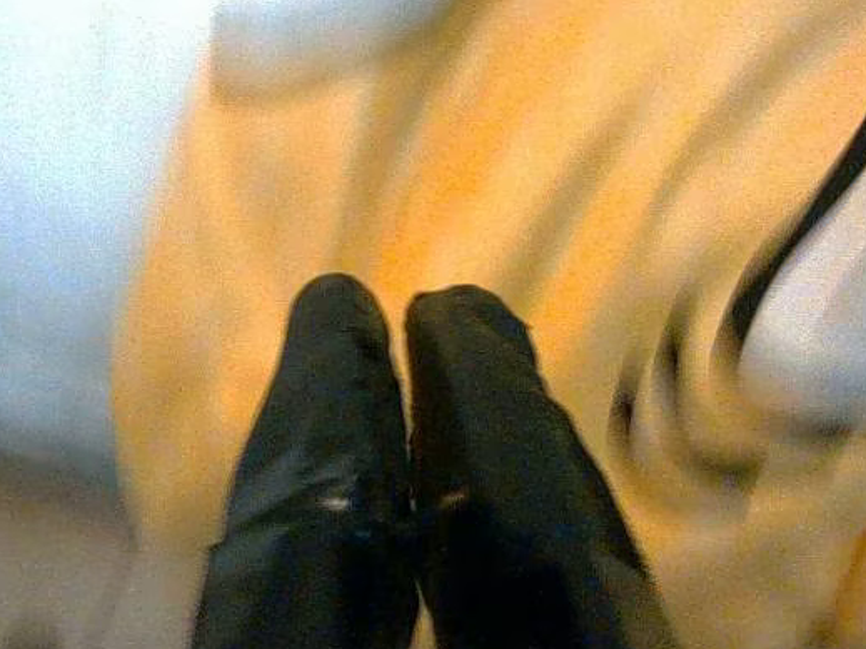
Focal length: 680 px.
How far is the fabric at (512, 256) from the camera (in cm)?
17.4
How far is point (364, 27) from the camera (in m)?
0.195
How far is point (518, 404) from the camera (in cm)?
6.7
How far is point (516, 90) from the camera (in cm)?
18.0
